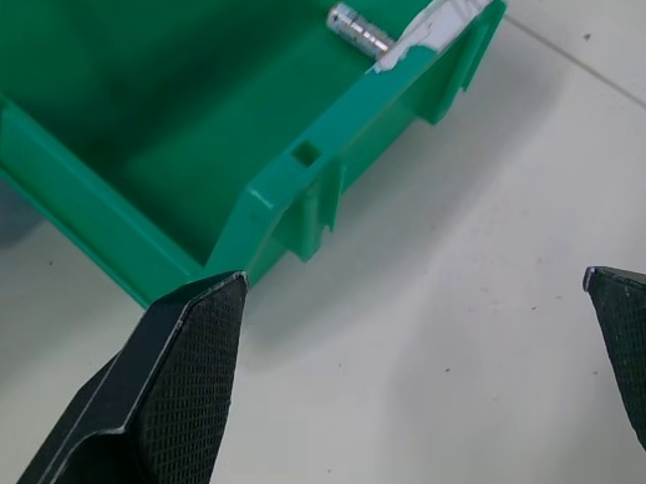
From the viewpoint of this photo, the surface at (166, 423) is 2.5in away.
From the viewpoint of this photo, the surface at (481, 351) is 8.2in away.
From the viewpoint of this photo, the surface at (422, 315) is 8.4in away.
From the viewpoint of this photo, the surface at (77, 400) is 2.4in away.
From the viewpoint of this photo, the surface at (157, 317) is 2.9in away.
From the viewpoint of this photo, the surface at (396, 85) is 6.7in away.
